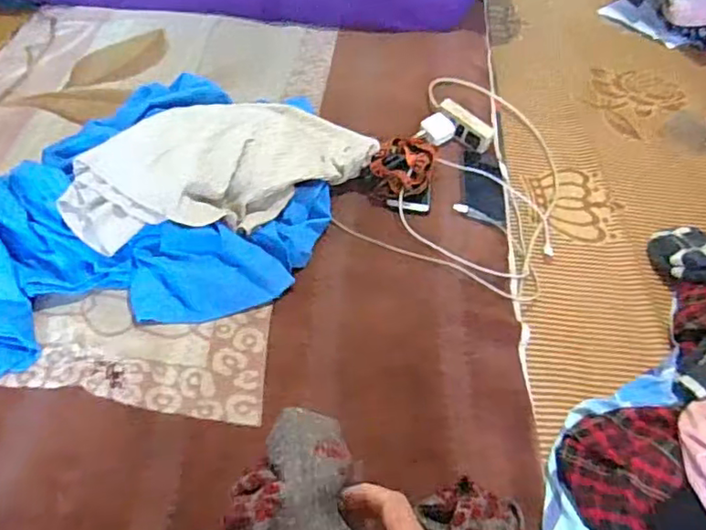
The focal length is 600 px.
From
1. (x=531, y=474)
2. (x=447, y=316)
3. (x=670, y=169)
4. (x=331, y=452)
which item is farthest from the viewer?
(x=670, y=169)

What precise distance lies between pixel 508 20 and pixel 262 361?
1205 mm

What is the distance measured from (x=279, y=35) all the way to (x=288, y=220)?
68.9cm

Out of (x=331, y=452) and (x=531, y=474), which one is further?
(x=531, y=474)

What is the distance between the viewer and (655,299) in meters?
0.986

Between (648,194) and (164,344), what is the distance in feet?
2.992

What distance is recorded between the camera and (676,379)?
2.853ft

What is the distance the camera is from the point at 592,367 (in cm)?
91.3

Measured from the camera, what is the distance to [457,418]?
0.786 metres

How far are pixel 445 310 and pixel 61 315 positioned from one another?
20.65 inches

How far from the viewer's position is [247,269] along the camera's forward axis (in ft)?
2.802

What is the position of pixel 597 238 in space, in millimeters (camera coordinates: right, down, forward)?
(429, -49, 1071)

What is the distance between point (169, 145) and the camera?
84.3cm

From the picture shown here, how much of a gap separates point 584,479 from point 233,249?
539 mm

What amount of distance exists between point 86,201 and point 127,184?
0.058 m

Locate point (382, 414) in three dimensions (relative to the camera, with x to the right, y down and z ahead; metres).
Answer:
(0.035, 0.187, 0.777)

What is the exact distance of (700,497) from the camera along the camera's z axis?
0.718 m

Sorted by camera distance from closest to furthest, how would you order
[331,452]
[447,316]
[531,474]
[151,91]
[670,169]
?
[331,452], [531,474], [447,316], [151,91], [670,169]

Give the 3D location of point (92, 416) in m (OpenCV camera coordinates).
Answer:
(-0.311, 0.177, 0.721)

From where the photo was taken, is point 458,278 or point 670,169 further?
point 670,169

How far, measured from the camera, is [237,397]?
75.8 cm

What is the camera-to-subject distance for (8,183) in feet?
2.731

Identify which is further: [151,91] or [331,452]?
[151,91]
